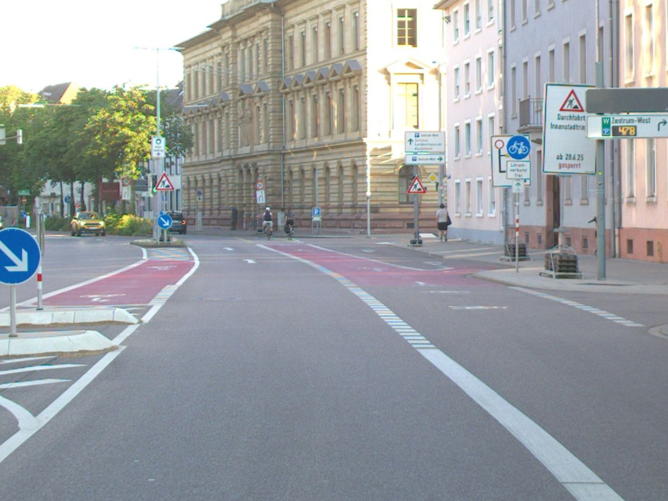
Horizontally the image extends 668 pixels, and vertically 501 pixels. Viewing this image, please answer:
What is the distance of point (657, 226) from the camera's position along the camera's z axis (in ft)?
186

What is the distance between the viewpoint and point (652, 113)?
42.5 m

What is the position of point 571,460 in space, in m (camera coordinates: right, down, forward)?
(1.47, 1.29, 12.47)

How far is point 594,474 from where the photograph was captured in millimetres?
11827

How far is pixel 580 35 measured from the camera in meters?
68.1

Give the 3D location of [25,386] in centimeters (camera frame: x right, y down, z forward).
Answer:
(-263, 116, 1738)

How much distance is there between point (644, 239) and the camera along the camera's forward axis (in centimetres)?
5825

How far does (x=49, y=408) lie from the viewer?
1553cm

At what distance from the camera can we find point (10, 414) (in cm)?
1508

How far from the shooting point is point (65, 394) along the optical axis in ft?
54.5

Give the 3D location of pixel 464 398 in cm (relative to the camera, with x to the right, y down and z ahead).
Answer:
(106, 119, 1641)

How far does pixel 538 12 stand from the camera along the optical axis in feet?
253
